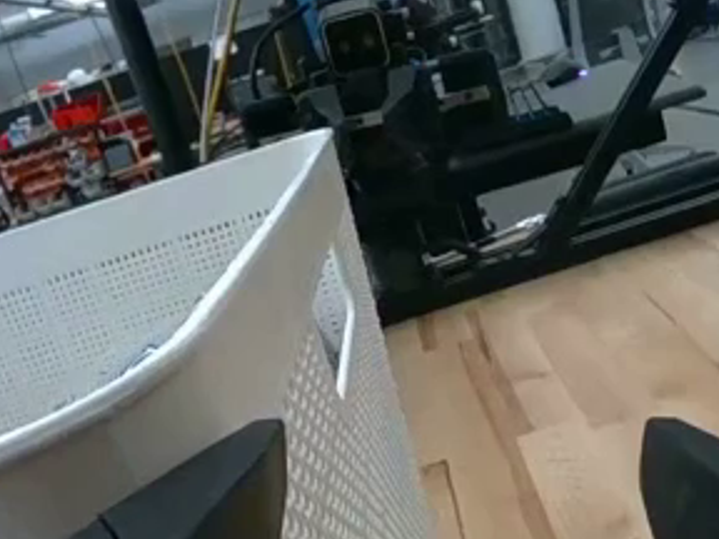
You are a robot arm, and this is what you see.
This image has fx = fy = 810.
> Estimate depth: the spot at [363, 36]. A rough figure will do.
0.59 m
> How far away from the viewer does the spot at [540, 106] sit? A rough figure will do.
1.18 m
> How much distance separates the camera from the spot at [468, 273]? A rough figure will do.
0.76 m
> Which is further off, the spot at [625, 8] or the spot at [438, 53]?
the spot at [625, 8]
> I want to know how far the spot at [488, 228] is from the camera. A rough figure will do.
0.86 m
